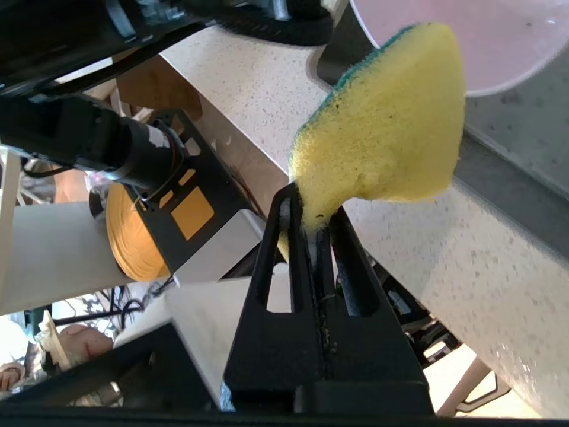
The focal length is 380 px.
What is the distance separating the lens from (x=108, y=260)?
1.679 meters

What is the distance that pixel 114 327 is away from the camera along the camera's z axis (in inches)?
76.38

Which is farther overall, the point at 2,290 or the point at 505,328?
the point at 2,290

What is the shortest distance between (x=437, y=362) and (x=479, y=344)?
0.753 metres

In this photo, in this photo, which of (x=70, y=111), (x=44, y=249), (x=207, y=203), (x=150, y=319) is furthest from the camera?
(x=44, y=249)

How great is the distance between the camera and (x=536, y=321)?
287 millimetres

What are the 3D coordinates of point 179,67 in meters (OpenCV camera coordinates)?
(-0.141, -0.196, 0.508)

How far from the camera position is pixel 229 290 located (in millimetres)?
303

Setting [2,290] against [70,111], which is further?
[2,290]

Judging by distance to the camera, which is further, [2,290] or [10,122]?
[2,290]

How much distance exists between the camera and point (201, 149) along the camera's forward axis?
20.82 inches

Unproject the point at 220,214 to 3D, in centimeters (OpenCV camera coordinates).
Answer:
(-8.4, 0.2, 49.7)

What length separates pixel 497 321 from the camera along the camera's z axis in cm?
30.4

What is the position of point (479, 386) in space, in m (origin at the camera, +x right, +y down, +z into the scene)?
(0.493, 0.438, 0.976)

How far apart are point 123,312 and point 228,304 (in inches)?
73.73

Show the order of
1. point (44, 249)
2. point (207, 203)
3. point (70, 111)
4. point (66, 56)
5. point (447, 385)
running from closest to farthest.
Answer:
point (66, 56) → point (70, 111) → point (207, 203) → point (447, 385) → point (44, 249)

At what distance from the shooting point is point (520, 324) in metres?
0.294

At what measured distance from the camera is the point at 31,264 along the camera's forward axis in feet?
4.673

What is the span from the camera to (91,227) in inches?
69.49

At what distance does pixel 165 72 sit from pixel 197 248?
1321 millimetres

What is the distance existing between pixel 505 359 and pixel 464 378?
2.473 ft

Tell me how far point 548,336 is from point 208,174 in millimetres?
404

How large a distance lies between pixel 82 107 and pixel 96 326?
1.756 meters
